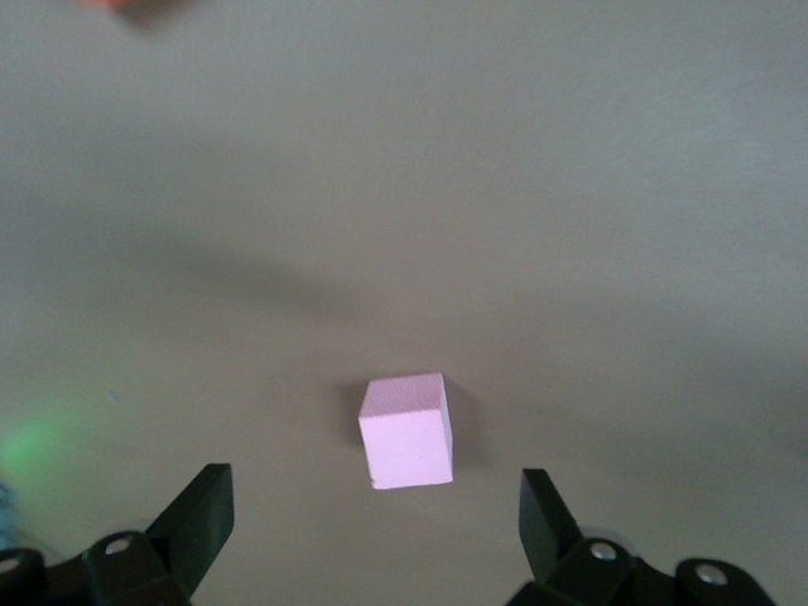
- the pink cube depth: 13.4 inches
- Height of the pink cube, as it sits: 2.5 inches
